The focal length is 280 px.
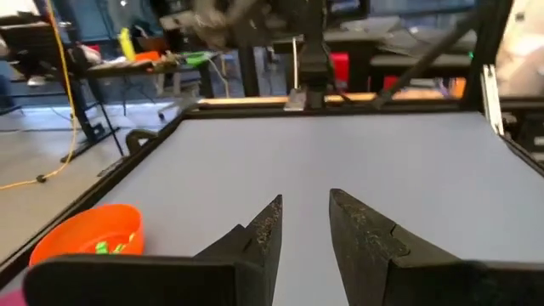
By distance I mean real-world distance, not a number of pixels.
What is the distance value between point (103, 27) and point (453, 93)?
12.994ft

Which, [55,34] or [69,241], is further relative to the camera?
[55,34]

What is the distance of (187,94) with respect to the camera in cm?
325.3

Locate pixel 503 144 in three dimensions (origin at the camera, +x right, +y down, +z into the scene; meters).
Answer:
(0.431, -0.022, 0.512)

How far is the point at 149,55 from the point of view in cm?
229.2

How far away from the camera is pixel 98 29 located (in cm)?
337.8

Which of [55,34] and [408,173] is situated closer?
[408,173]

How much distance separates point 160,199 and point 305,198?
241mm

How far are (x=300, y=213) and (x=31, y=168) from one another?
10.668 feet

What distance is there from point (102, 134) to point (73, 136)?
17.78 inches

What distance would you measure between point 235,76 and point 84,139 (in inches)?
73.31

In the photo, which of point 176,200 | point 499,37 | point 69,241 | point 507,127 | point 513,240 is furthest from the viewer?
point 507,127

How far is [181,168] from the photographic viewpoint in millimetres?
541

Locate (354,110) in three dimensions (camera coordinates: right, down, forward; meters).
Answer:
(0.200, -0.113, 0.690)

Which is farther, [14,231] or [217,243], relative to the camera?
[14,231]

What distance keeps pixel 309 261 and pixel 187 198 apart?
0.231 meters

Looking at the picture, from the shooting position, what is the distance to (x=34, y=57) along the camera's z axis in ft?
6.757

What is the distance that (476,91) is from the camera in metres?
0.626

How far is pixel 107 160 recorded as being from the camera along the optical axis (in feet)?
8.634

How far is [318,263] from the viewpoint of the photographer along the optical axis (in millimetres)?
318

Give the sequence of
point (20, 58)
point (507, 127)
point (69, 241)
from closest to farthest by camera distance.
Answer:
point (69, 241), point (507, 127), point (20, 58)

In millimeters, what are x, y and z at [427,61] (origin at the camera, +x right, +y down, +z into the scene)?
(345, -213, 617)

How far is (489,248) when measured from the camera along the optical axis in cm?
31.4
